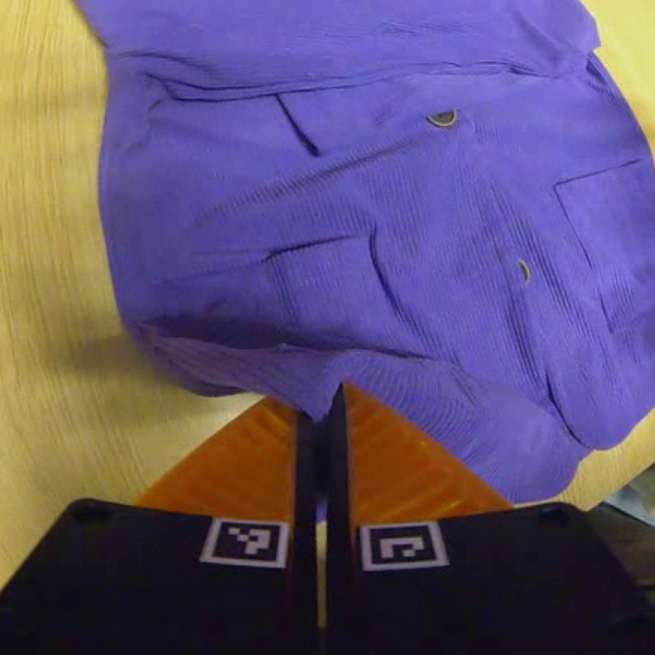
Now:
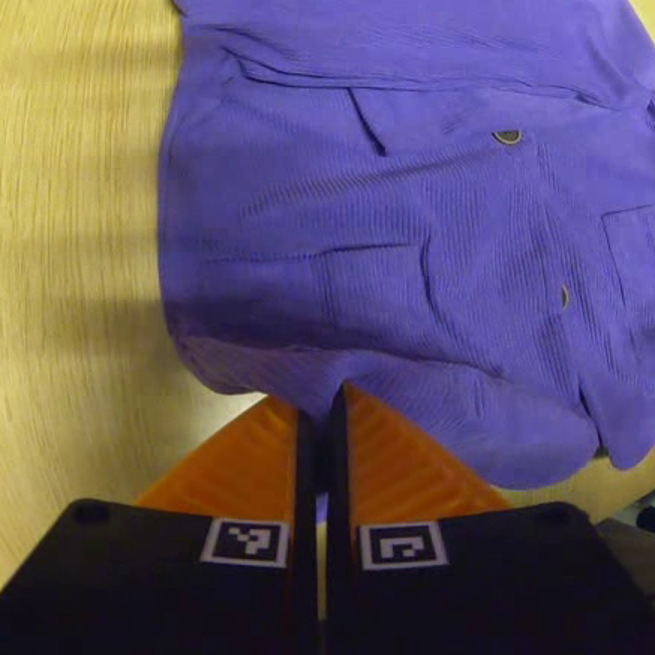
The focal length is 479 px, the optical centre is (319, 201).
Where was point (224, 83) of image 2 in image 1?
[152, 106]
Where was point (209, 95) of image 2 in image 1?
[139, 119]
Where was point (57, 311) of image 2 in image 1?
[26, 347]
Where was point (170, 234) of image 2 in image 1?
[120, 257]
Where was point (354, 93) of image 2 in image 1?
[282, 98]
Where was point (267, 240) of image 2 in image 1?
[214, 253]
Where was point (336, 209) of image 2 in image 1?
[278, 213]
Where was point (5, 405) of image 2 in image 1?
out of view
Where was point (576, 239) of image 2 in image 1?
[529, 212]
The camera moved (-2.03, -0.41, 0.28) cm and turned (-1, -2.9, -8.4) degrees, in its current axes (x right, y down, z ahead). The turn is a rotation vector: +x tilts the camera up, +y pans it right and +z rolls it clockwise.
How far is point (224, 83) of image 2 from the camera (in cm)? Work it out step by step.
Same point in image 1: (152, 106)
Lens distortion: too large to triangulate
Depth ≈ 28.6 cm
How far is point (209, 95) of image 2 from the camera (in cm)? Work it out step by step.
Same point in image 1: (139, 119)
Lens distortion: too large to triangulate
Depth ≈ 27.9 cm
